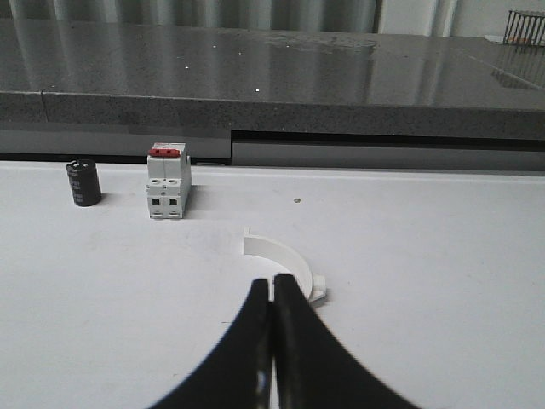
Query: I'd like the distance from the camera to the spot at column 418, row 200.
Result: 0.519 m.
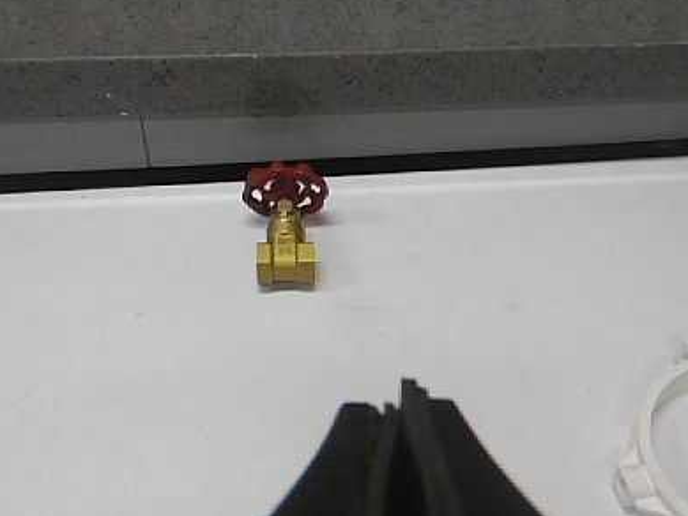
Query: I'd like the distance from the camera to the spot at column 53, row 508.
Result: 0.408 m.
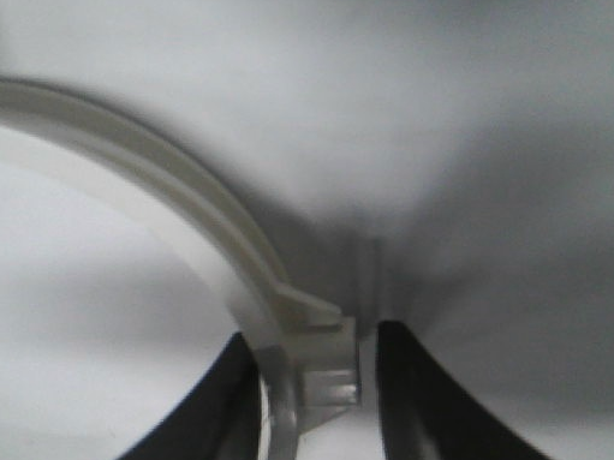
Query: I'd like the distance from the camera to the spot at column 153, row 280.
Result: 0.127 m.
